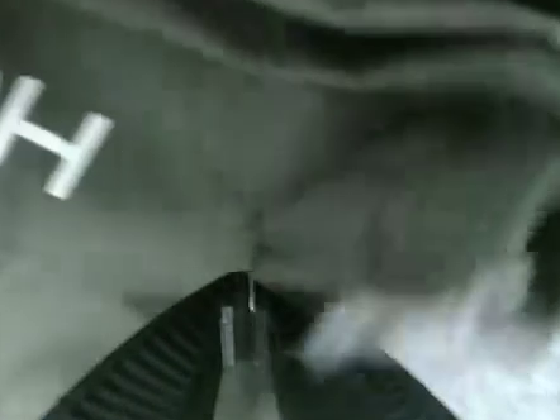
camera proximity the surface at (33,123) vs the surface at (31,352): The surface at (33,123)
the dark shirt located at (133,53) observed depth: 11.4 cm
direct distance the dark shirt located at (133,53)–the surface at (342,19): 4.2 cm
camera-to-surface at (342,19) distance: 10.7 cm
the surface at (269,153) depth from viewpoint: 12.8 cm
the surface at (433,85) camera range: 11.7 cm
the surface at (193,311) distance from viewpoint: 11.8 cm
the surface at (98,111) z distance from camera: 12.1 cm
